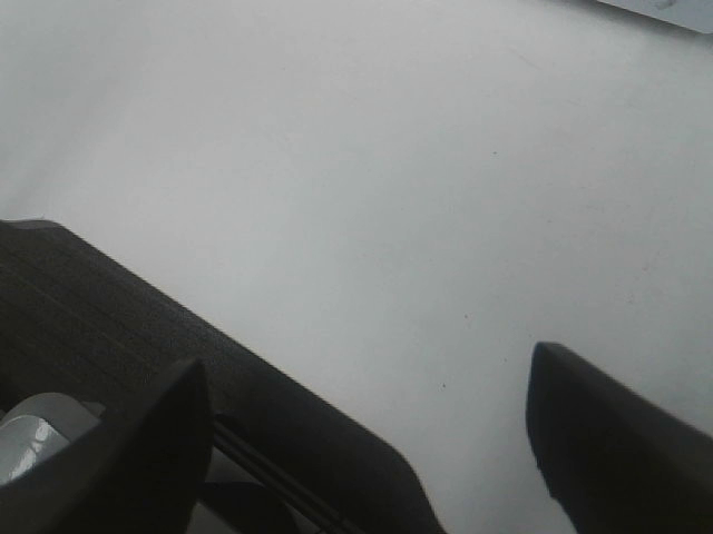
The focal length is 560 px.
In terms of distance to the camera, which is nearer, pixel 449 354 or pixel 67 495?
pixel 67 495

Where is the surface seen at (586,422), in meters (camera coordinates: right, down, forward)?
(0.039, 0.030, 0.095)

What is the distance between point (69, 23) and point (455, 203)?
1.205 ft

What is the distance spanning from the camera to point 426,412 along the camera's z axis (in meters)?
0.328

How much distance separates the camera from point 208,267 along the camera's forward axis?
15.08 inches

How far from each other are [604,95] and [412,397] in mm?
237

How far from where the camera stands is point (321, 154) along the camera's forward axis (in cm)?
39.5

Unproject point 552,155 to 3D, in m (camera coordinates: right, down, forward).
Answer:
(0.128, -0.060, 0.367)

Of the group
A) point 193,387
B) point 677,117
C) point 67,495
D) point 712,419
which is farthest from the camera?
point 677,117

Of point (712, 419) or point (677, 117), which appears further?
point (677, 117)

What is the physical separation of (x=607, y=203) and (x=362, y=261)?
15.8cm

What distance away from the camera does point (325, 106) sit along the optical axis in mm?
408

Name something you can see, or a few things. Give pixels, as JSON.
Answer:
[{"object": "dark textured slab", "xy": [168, 356]}]

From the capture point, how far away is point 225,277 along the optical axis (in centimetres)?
37.9

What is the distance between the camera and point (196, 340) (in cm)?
36.7

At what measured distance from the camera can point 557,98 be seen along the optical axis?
1.250 feet

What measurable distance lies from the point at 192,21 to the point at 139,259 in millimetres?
204

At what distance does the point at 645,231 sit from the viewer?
1.119 ft
